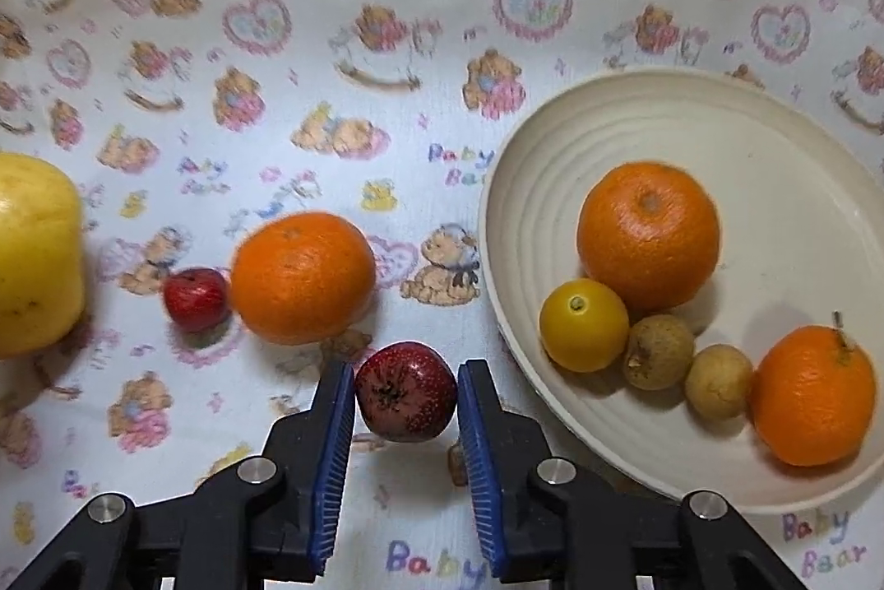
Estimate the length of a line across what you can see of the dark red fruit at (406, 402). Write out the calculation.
Actual size ≈ 2.5 cm
Edge pixels: (406, 341), (406, 442)
Size in the image = 442 - 341 = 101 px
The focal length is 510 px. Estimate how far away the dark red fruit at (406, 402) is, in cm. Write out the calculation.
Depth = focal length · actual size / size in the image = 510 · 2.5 / 101 = 12.6 cm
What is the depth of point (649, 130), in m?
0.206
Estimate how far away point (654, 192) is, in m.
0.144
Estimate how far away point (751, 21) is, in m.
0.186
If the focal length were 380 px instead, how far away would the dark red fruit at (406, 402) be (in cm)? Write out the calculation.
Depth = focal length · actual size / size in the image = 380 · 2.5 / 101 = 9.4 cm
